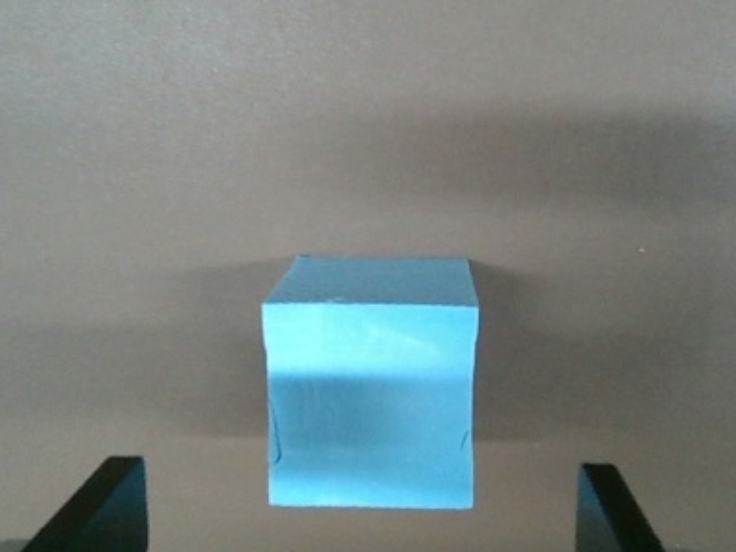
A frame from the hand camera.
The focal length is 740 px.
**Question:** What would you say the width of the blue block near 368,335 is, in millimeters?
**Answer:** ~56 mm.

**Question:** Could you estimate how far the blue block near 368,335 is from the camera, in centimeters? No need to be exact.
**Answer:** ~20 cm.

